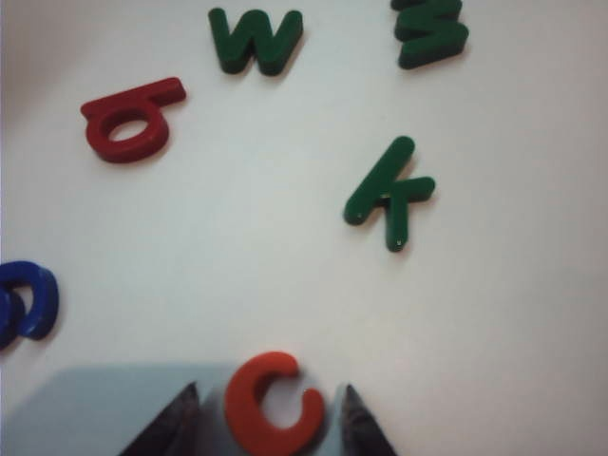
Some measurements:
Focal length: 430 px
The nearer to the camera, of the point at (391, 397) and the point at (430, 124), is the point at (391, 397).
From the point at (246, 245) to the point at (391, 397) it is 0.056 meters.
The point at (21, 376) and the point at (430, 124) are 0.135 meters apart.
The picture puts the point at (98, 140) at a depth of 0.130 meters.
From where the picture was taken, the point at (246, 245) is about 0.123 meters away.
